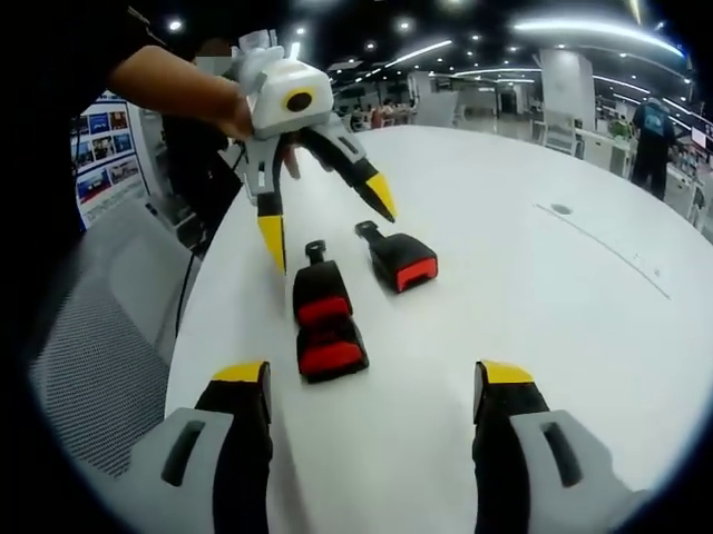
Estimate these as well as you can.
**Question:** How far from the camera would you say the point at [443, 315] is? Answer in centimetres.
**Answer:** 19.3 centimetres.

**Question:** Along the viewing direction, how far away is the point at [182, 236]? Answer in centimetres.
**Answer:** 143.8 centimetres.

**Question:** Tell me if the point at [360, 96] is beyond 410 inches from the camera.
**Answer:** No.

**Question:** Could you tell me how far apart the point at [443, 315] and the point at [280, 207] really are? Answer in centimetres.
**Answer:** 17.4 centimetres.

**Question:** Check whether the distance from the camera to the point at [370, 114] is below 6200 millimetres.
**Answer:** Yes.

